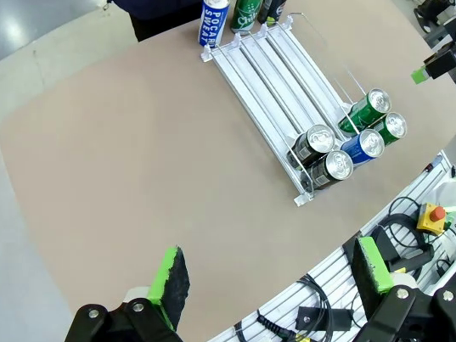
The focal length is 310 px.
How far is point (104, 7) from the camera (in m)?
1.588
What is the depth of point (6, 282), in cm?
108.1
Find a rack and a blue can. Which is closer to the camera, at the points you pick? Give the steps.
Rack: pixel (284, 91), depth ≈ 64.9 cm
Blue can: pixel (363, 148), depth ≈ 49.7 cm
Compare the depths: 49.7 < 64.9
Closer: blue can
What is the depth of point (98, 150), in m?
0.540
